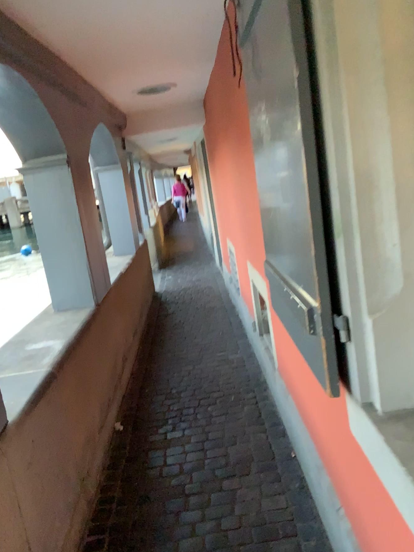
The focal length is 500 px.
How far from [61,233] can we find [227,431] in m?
1.55

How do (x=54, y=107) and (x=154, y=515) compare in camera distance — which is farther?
(x=54, y=107)

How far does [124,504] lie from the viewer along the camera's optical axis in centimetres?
230

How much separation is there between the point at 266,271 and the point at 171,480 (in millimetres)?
1231

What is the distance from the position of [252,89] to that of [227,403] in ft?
6.63

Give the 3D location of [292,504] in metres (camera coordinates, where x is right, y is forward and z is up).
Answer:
(0.36, 2.12, -0.97)

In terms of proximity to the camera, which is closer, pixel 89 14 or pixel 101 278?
pixel 89 14

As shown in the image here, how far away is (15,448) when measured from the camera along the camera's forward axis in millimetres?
1601

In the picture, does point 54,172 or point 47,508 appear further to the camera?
point 54,172

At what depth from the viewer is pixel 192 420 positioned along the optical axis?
2960mm

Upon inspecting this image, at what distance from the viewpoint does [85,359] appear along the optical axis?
268cm

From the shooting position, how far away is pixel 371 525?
4.17 feet

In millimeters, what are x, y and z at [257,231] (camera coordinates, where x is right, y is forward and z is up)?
(331, 3256, 293)

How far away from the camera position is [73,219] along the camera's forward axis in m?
3.09

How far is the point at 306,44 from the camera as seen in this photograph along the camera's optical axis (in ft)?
3.47

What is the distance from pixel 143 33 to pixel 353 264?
2.01m

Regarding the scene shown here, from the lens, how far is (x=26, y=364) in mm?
2146

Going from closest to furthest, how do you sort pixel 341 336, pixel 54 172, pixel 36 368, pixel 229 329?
pixel 341 336 < pixel 36 368 < pixel 54 172 < pixel 229 329

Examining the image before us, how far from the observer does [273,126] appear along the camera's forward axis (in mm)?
1355

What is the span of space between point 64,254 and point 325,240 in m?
2.26

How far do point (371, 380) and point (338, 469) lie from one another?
19.4 inches

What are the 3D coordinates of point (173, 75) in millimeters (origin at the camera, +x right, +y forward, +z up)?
(-238, 3517, 1430)

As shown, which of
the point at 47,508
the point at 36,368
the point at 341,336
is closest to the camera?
the point at 341,336
